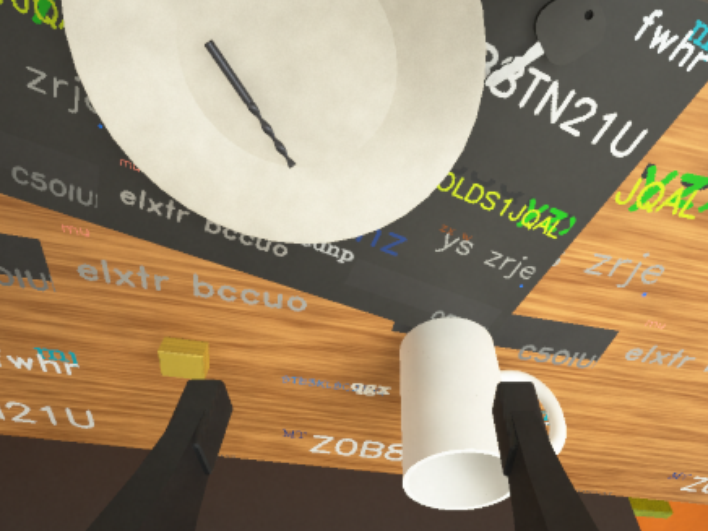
How far from the camera would you say pixel (x=244, y=403) is?
=> 39.4 centimeters
Tell me: the mug located at (x=457, y=414) or the key located at (x=561, y=31), which is nearer the camera?
=> The key
For this image, determine the depth of pixel (x=15, y=426).
=> 42.7 centimeters
Compare the depth of the block located at (x=184, y=358) and the plate located at (x=301, y=36); which is closer to the camera?
=> The plate
what depth is pixel (x=374, y=491) at
=> 59.5 centimeters
Estimate depth: pixel (x=28, y=57).
=> 23.7 centimeters
